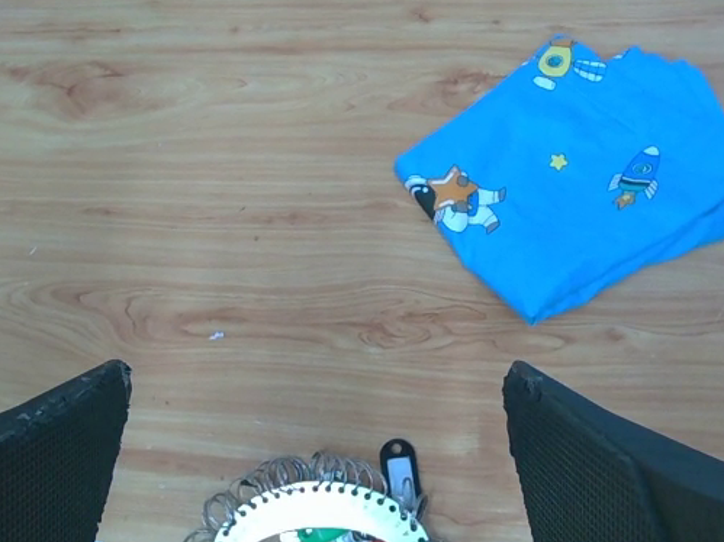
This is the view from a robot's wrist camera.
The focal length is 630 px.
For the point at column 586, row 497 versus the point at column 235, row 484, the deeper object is the point at column 235, row 484.
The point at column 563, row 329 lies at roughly 40.0 cm from the camera.
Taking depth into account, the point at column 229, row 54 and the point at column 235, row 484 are 33.0 cm apart.
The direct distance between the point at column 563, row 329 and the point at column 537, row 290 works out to 3.6 cm.
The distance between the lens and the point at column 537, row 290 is 38.4 cm.
